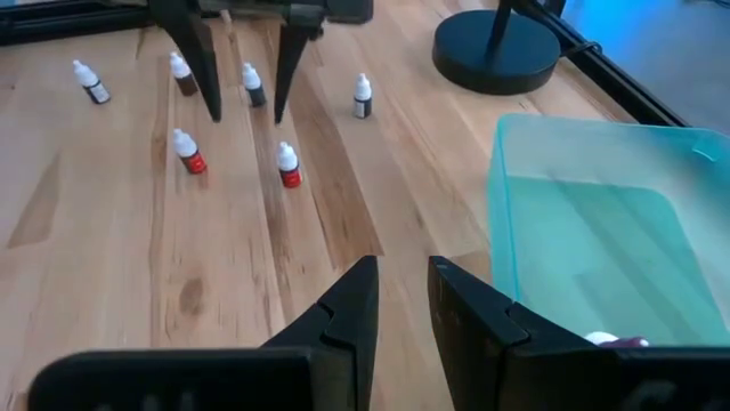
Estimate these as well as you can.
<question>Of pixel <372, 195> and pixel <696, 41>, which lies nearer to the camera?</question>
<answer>pixel <372, 195></answer>
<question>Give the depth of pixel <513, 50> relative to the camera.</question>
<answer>17.2 in</answer>
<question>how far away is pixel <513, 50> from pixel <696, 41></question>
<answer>99.4 in</answer>
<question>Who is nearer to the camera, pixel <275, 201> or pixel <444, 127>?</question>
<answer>pixel <275, 201></answer>
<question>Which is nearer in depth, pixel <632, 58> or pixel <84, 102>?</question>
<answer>pixel <84, 102></answer>
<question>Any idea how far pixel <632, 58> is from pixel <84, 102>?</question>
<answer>98.0 in</answer>
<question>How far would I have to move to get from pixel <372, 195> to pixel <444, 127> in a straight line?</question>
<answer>4.8 in</answer>
